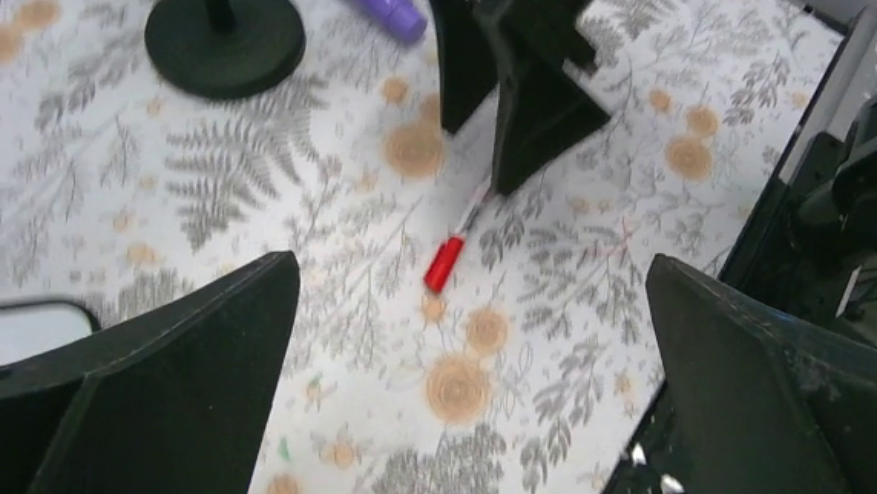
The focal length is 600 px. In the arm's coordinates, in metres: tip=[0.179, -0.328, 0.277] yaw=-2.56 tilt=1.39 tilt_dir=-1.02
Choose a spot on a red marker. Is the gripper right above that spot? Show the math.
Red marker: pixel (440, 266)
Spot straight below the gripper: (402, 423)
Gap right in the image: about 0.017 m
Gap up in the image: about 0.097 m
Image right, in the arm's axes = (cos(yaw), sin(yaw)) = (cos(-2.56), sin(-2.56)) = (-0.836, -0.549)
Image up, in the arm's axes = (-sin(yaw), cos(yaw)) = (0.549, -0.836)
Move = gap right * image right + gap up * image up = 0.017 * (-0.836, -0.549) + 0.097 * (0.549, -0.836) = (0.039, -0.090) m
Target = tip + move = (0.179, -0.328) + (0.039, -0.090) = (0.218, -0.418) m
Distance to move = sqrt(0.039^2 + (-0.090)^2) = 0.098 m
Lined up (within 0.02 m)? 0.098 >= 0.02, so no
